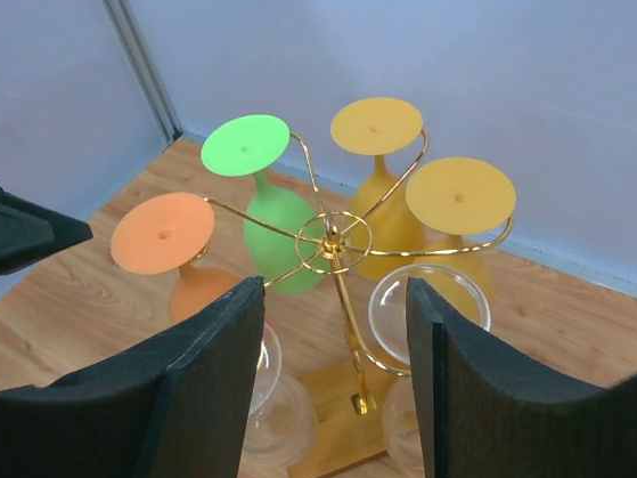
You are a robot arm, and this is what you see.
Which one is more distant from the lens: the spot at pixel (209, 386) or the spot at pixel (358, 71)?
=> the spot at pixel (358, 71)
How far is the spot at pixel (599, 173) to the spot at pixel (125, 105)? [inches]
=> 31.3 inches
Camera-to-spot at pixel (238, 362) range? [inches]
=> 4.6 inches
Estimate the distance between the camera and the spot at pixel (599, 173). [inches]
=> 22.6 inches
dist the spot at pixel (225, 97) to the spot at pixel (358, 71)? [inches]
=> 11.7 inches
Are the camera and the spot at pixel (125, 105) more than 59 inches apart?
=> no
